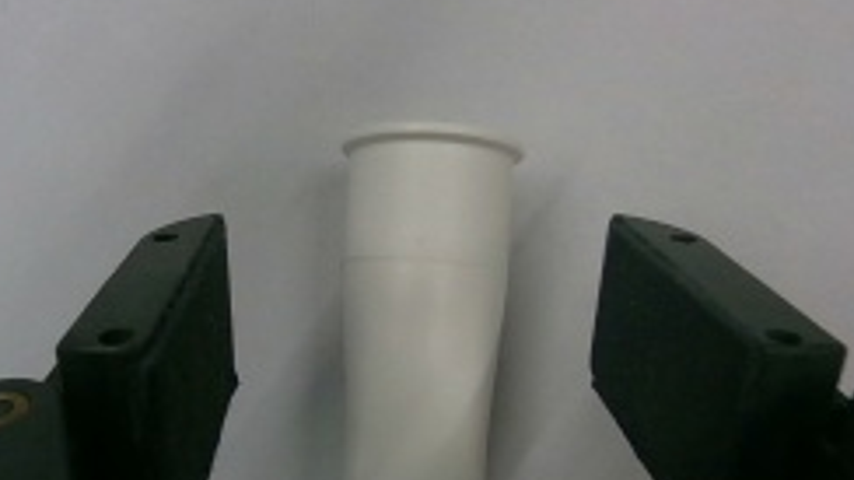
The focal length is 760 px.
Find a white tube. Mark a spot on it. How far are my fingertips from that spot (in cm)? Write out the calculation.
Where the fingertips would meet: at (432, 322), depth ≈ 11.2 cm
White tube: at (418, 415), depth ≈ 10.4 cm
Forward = object depth - fingertip depth = 10.4 - 11.2 = -0.8 cm
Right of the fingertips ≈ -0.3 cm
Down from the fingertips ≈ 1.3 cm
Distance = √(forward² + right² + down²) = √((-0.8)² + (-0.3)² + 1.3²) = 1.6 cm
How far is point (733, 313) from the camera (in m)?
0.076
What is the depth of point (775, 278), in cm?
12.2
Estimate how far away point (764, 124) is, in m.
0.124
